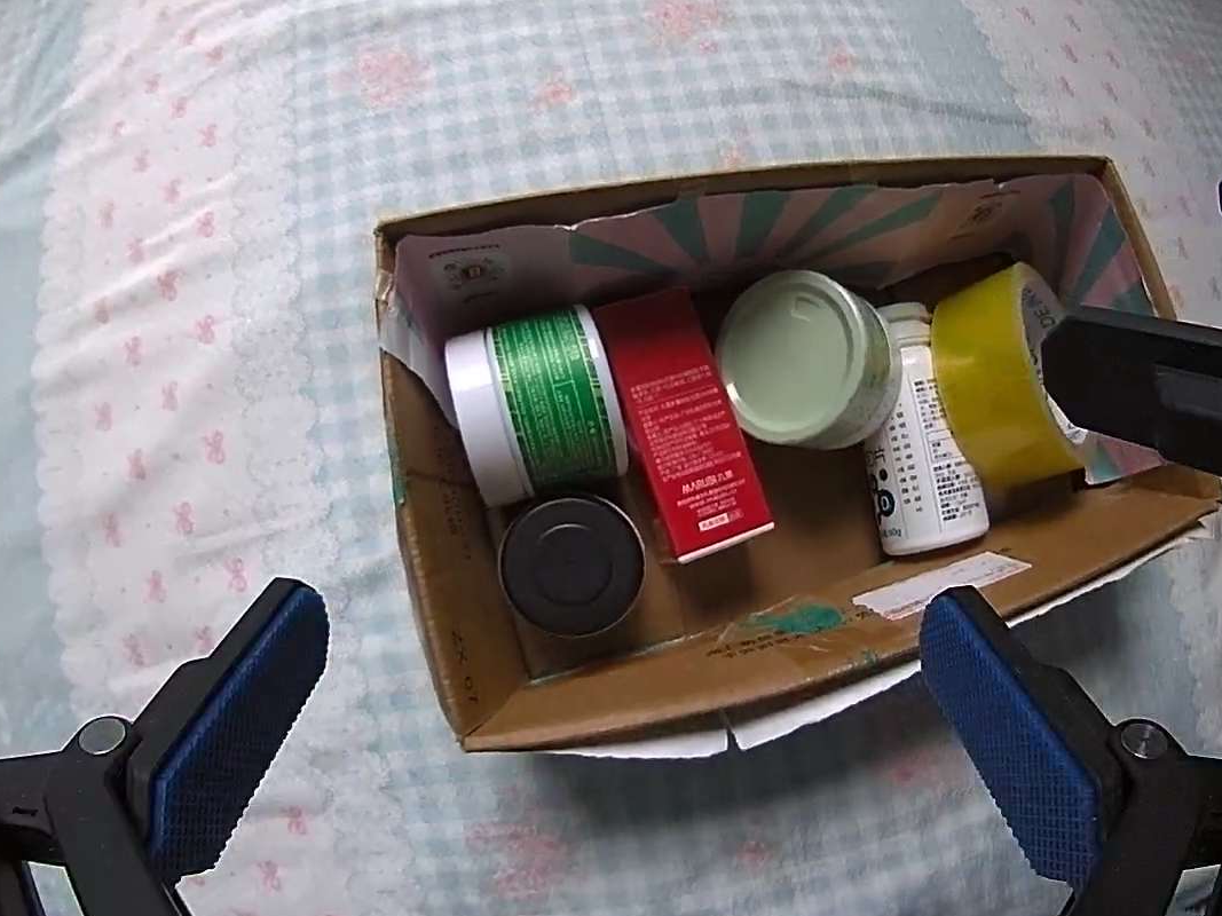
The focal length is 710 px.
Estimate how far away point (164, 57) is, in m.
0.344
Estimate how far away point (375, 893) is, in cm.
24.9
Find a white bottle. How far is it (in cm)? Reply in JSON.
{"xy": [928, 496], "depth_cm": 27.1}
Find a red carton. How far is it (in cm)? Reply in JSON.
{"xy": [686, 439], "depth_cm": 27.1}
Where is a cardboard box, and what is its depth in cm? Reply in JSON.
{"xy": [770, 636], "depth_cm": 24.4}
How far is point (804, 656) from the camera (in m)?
0.214
